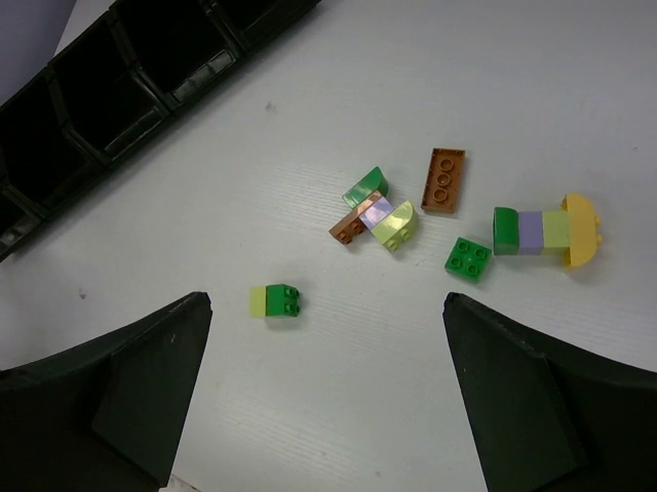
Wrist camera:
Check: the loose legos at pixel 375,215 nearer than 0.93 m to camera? yes
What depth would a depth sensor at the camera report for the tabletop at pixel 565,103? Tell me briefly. Roughly 0.380 m.
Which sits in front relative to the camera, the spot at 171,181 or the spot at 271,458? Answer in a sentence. Pretty sure it's the spot at 271,458.
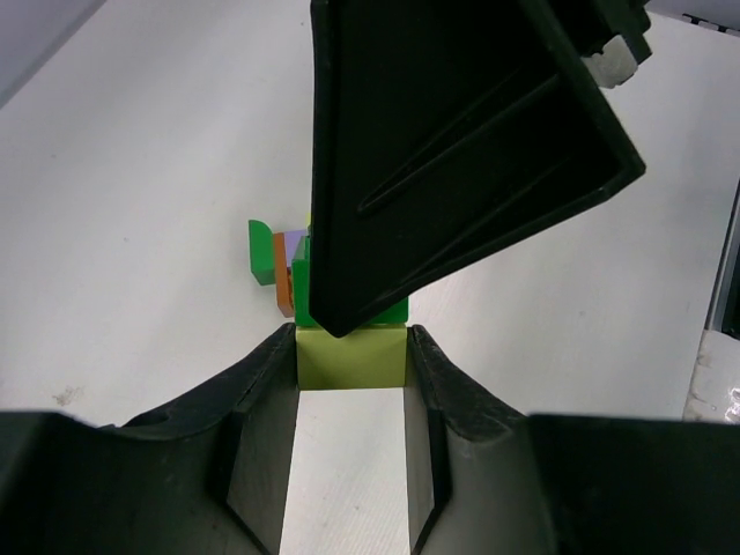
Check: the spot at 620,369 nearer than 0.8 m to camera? yes
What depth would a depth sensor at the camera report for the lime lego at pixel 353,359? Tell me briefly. Roughly 0.126 m.
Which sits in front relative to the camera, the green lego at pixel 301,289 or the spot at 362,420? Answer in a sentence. Pretty sure it's the green lego at pixel 301,289.
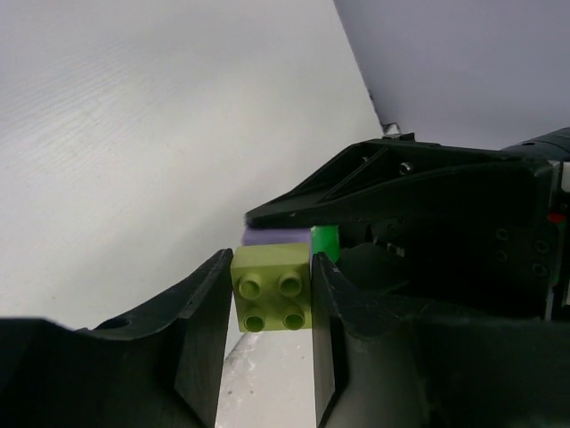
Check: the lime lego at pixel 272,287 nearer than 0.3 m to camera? yes
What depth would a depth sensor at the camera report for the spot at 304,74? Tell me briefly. Roughly 0.519 m.
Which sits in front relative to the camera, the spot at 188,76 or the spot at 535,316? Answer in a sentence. Pretty sure it's the spot at 535,316.
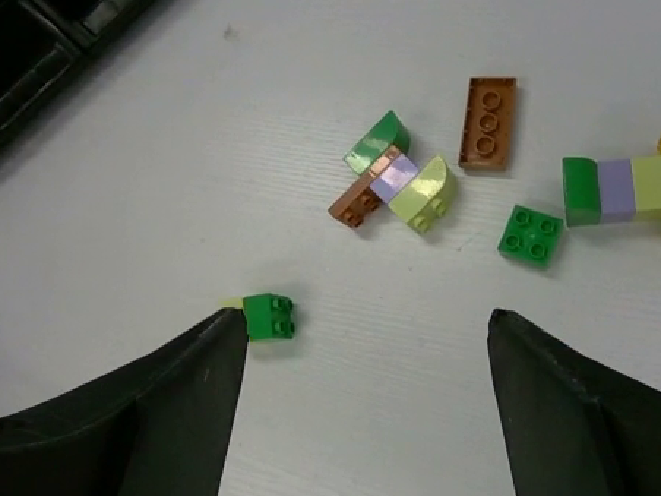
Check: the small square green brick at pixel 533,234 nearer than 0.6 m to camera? yes
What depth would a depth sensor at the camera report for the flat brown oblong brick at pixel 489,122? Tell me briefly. Roughly 0.382 m.
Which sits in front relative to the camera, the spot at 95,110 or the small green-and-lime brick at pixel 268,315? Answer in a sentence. Pretty sure it's the small green-and-lime brick at pixel 268,315.
